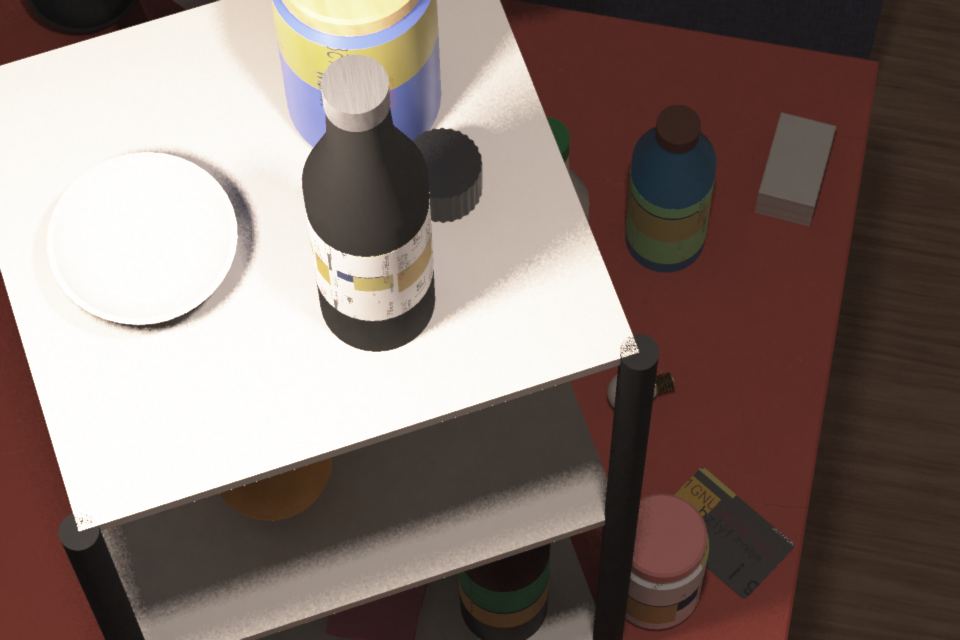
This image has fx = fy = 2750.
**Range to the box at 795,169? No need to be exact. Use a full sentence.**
The box at 795,169 has a depth from the camera of 2.0m.

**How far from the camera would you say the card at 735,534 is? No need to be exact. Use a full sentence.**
The card at 735,534 sits 1.9m from the camera.

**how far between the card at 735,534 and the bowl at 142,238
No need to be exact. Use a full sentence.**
Measured in 3D, the distance from the card at 735,534 to the bowl at 142,238 is 0.6m.

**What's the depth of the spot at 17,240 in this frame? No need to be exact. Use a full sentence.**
The spot at 17,240 is at a depth of 1.4m.

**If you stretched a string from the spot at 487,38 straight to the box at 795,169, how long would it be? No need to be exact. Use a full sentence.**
From the spot at 487,38 to the box at 795,169 it is 0.5m.

